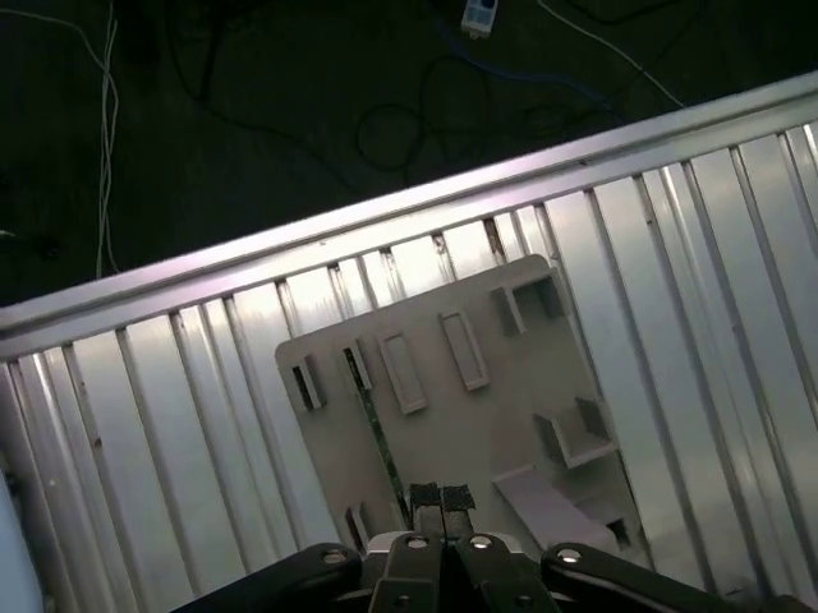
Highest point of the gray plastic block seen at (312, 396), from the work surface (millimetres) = 30
